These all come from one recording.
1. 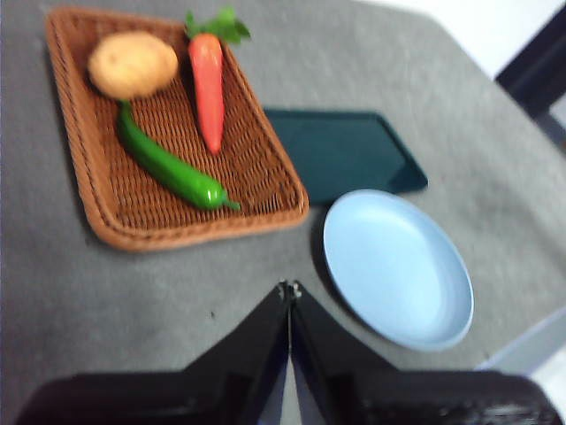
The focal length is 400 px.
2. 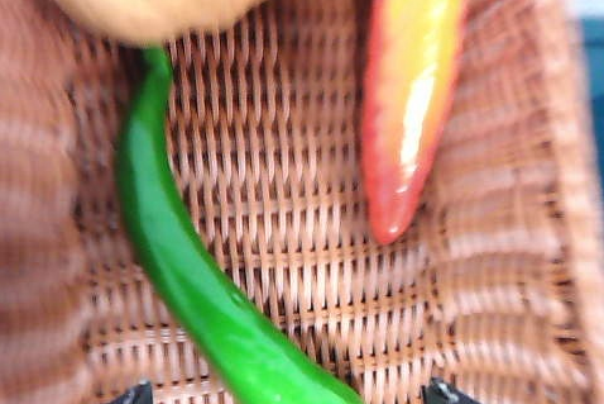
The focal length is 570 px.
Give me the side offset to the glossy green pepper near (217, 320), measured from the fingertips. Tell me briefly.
2.3 cm left.
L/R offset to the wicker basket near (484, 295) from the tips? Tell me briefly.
About 7.3 cm right.
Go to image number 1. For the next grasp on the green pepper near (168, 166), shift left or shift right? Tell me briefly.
Left, judging by the image.
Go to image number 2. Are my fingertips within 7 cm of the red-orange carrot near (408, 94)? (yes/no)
no
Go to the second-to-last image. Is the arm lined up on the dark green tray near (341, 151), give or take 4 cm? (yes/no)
no
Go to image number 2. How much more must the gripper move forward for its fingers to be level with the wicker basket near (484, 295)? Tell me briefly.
Roughly 8.7 cm ahead of the tips.
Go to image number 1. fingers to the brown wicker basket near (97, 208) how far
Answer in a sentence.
It measures 20.7 cm.
